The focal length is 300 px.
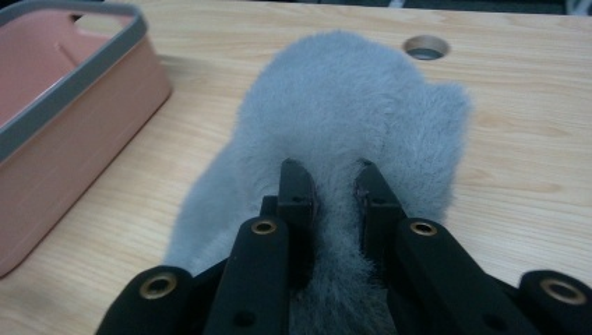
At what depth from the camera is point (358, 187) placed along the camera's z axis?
0.09m

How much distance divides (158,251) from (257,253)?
0.20 meters

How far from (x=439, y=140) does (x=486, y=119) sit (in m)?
0.20

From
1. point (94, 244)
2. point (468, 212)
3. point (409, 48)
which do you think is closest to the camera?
point (468, 212)

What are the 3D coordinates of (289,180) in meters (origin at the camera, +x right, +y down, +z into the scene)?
(-0.001, 0.004, 0.090)

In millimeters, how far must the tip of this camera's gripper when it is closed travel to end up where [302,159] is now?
14

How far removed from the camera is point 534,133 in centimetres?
25.5

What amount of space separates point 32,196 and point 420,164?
10.94 inches

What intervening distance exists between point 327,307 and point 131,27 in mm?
295

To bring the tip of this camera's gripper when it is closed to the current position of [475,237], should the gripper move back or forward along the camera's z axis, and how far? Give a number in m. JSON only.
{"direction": "forward", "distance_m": 0.097}

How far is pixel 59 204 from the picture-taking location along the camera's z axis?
254 millimetres

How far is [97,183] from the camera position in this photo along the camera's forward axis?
281mm

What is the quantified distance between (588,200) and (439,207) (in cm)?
19.6

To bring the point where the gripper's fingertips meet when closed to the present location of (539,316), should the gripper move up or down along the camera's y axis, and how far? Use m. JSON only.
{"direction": "down", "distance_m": 0.017}

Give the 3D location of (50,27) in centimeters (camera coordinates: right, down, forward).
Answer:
(-28.4, -16.4, 35.0)

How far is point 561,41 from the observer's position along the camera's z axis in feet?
1.05

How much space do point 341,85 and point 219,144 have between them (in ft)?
0.62

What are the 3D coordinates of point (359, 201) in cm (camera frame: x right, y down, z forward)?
(2.0, 1.0, 9.1)

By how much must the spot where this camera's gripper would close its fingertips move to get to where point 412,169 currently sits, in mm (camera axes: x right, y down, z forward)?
(33, -8, -4)

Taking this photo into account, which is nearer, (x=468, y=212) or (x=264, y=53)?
(x=468, y=212)

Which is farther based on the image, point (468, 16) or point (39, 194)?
point (468, 16)

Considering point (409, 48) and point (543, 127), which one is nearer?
point (543, 127)

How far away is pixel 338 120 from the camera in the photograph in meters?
0.12

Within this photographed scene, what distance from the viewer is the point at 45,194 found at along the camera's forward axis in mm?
240

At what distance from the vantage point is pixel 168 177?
27.5 cm

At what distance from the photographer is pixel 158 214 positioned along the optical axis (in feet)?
0.83

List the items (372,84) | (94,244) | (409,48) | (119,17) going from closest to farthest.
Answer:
(372,84) < (94,244) < (119,17) < (409,48)
